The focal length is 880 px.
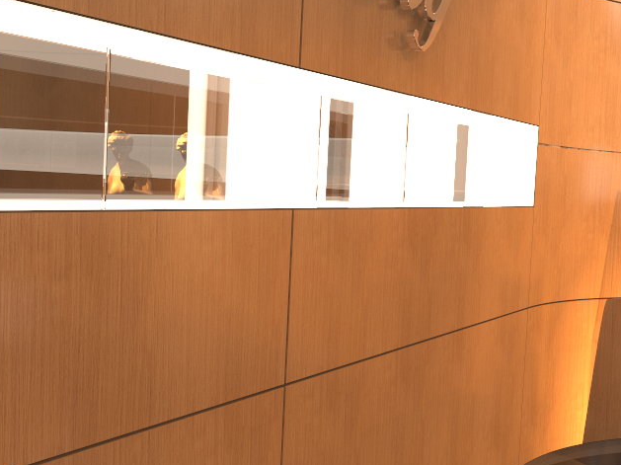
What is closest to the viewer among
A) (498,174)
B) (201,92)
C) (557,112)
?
(201,92)

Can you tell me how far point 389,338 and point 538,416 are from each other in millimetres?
1846

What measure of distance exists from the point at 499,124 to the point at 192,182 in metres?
2.06

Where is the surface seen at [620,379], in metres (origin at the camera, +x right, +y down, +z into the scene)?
(1.80, 0.86, 4.97)

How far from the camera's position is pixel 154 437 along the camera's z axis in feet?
6.97

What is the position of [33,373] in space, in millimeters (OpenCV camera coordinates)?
(-554, 283, 1812)

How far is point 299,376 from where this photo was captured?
8.64 ft

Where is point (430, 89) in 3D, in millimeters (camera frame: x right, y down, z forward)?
(449, -534, 3238)

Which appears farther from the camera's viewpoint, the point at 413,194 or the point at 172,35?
the point at 413,194

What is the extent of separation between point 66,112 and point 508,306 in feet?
9.09

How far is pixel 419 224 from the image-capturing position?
10.6ft

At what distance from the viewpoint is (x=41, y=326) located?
182 centimetres

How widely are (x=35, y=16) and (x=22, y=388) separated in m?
0.73

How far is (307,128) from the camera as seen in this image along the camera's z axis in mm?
2578

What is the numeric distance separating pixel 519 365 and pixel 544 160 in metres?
1.05

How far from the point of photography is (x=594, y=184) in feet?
15.6

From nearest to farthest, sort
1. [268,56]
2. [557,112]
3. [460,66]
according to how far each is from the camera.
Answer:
[268,56], [460,66], [557,112]

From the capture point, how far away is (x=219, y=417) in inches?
91.6

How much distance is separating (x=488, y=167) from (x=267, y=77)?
166cm

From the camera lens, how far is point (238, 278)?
2348 mm

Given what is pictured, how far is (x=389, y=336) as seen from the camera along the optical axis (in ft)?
10.2

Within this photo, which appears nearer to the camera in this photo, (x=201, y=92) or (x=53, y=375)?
(x=53, y=375)

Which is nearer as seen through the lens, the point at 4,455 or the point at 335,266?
the point at 4,455
